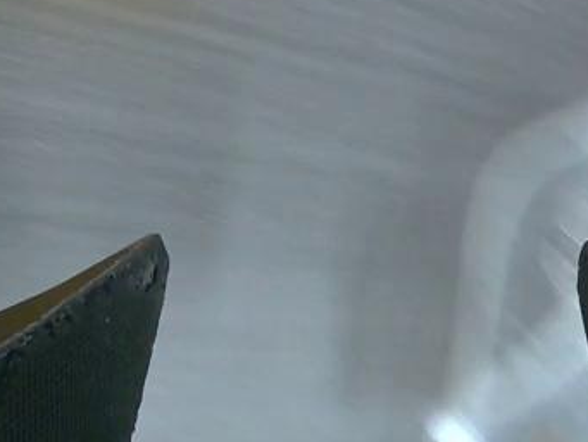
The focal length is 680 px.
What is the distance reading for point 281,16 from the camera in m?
0.357

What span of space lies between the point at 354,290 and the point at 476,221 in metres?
0.092

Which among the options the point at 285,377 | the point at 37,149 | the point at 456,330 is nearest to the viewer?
the point at 37,149

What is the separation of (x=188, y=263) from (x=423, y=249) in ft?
0.444

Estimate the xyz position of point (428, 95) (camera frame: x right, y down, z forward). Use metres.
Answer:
(0.080, -0.074, 0.393)

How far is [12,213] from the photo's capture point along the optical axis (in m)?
0.311

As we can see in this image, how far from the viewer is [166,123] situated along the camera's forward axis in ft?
1.099

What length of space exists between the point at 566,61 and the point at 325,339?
0.250 m

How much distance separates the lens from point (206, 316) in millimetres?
343

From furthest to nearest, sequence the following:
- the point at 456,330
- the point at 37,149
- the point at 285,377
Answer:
the point at 456,330
the point at 285,377
the point at 37,149

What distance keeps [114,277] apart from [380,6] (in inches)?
11.62

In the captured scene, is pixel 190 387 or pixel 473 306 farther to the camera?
pixel 473 306

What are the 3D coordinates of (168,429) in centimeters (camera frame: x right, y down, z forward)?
(-5.8, 9.7, 33.7)

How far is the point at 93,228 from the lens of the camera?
1.061ft

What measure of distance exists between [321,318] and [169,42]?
16.1cm

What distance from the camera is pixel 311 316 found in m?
0.364

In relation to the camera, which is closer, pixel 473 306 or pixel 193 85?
pixel 193 85

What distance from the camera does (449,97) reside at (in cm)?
39.9

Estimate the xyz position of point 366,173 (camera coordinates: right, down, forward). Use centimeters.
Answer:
(4.1, -2.7, 37.7)

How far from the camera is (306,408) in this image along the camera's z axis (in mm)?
363

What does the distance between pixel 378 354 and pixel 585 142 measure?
209 millimetres

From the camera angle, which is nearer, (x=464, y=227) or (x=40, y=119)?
(x=40, y=119)

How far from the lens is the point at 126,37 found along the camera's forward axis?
1.076ft
